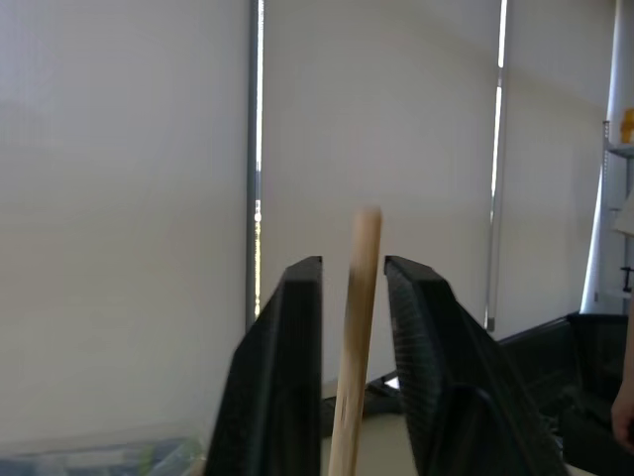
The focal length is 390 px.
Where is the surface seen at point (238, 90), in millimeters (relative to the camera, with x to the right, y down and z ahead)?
(-170, -330, 853)

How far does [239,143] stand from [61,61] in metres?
0.345

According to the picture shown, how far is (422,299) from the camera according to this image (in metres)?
0.073

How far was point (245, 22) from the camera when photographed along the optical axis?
850 mm

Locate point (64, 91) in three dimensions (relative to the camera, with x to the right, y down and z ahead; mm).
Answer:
(-432, -259, 667)

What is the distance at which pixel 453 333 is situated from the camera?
67 millimetres

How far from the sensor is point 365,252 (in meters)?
0.106

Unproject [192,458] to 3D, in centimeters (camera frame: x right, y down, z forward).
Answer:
(-15.7, 27.5, 49.5)

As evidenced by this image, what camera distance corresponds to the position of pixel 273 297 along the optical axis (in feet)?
0.247

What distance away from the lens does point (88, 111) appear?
2.250ft

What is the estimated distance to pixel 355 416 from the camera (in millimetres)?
111

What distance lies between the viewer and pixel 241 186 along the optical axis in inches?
34.32

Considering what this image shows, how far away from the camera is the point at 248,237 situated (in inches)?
35.48
